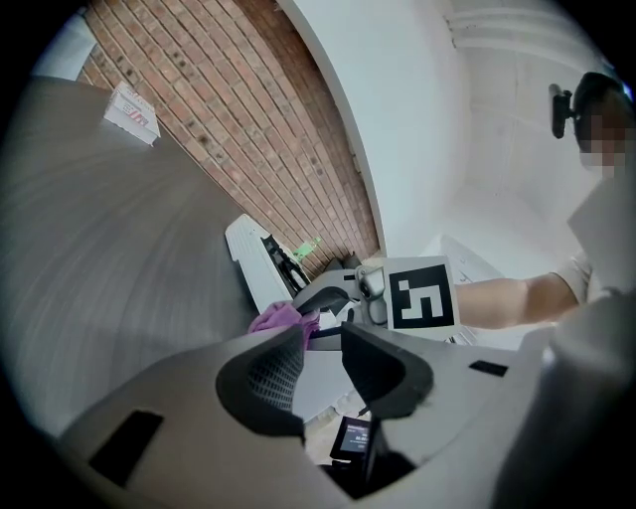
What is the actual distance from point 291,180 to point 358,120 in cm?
44.2

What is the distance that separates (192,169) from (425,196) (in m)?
1.65

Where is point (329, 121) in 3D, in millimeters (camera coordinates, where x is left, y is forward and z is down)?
(-43, 627, -666)

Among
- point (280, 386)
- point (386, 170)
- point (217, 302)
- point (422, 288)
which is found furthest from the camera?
point (386, 170)

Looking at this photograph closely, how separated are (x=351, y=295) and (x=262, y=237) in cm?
28.6

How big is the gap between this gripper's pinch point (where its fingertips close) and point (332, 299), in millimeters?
94

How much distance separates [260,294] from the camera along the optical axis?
0.862 feet

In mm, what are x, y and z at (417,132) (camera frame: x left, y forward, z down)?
(-640, 732, -787)

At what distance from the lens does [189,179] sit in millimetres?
350

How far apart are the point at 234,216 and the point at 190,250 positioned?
35.2 centimetres

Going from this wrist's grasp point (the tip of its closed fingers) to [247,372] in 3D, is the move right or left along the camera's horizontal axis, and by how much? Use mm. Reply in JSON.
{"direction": "left", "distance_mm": 40}

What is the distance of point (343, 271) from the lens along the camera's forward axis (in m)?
0.19

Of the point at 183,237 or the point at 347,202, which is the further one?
the point at 347,202

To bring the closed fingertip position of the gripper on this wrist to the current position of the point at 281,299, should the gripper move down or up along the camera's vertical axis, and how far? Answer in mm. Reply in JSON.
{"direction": "down", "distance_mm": 30}

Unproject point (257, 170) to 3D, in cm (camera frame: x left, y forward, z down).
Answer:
(29.6, 62.6, -38.2)

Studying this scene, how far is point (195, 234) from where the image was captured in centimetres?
25.4

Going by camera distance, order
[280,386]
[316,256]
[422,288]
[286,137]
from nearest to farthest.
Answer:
[280,386]
[422,288]
[286,137]
[316,256]

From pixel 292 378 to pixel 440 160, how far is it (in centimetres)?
169.1

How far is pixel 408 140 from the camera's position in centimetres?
74.3

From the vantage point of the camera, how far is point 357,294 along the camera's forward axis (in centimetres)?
17.2

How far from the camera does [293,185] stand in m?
0.76

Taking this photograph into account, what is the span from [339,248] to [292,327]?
1157 millimetres

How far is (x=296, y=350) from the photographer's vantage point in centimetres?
9.6

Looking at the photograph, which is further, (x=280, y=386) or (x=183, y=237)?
(x=183, y=237)

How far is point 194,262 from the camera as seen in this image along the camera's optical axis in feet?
0.68

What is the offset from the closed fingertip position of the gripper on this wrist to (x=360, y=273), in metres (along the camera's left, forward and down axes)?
(-0.037, 0.057, -0.028)

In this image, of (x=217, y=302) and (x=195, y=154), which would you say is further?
(x=195, y=154)
